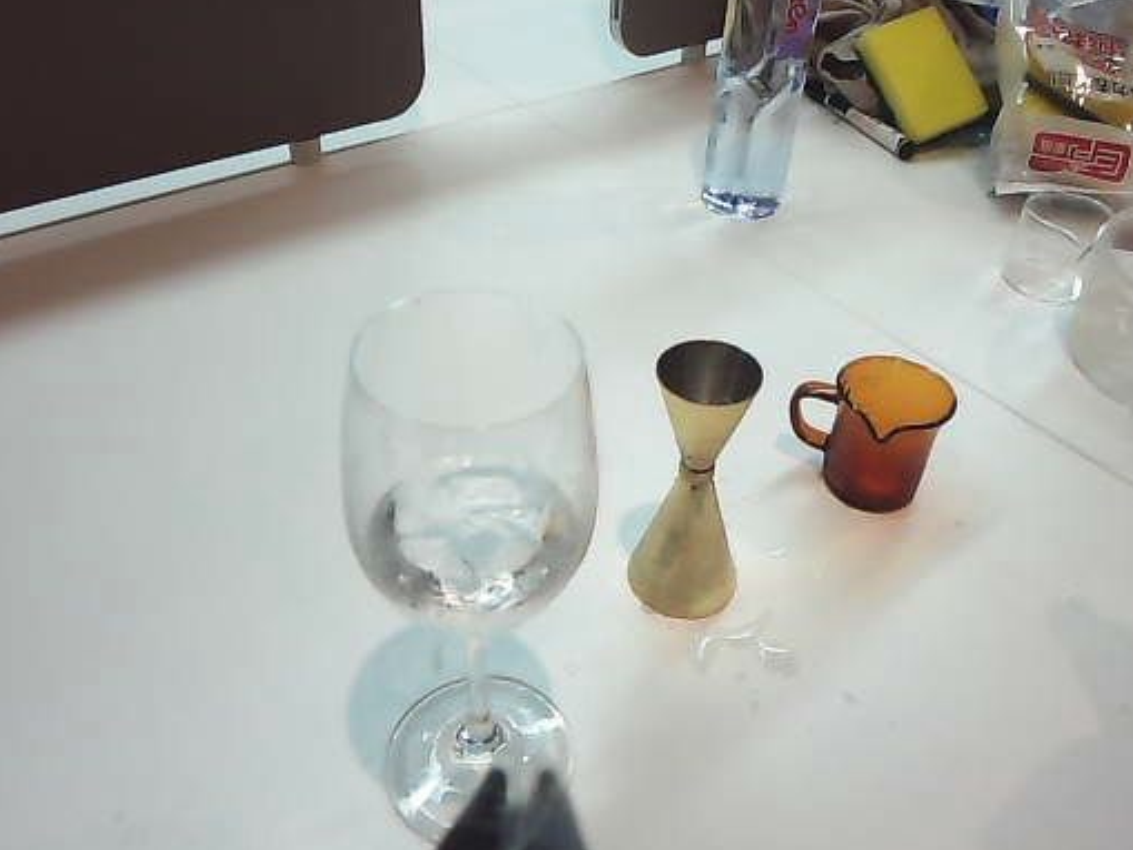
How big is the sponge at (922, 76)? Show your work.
Real size ≈ 10.4 cm
Edge pixels: (893, 21), (951, 131)
Apparent size = √((951 − 893)² + (131 − 21)²) = 124 px
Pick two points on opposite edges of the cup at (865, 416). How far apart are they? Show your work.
Real size ≈ 7.8 cm
Edge pixels: (830, 491), (895, 357)
Apparent size = √((895 − 830)² + (491 − 357)²) = 149 px
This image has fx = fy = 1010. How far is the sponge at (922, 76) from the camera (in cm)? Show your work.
Depth = focal length × real size / apparent size = 1010 × 10.4 / 124 = 84.7 cm
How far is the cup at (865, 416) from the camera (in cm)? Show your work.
Depth = focal length × real size / apparent size = 1010 × 7.8 / 149 = 52.9 cm
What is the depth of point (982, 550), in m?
0.509
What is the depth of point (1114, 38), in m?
0.815
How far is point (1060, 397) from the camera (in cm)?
61.1
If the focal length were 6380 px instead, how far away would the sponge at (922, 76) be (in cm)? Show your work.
Depth = focal length × real size / apparent size = 6380 × 10.4 / 124 = 535.1 cm
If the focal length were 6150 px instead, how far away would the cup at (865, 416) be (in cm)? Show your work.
Depth = focal length × real size / apparent size = 6150 × 7.8 / 149 = 321.9 cm
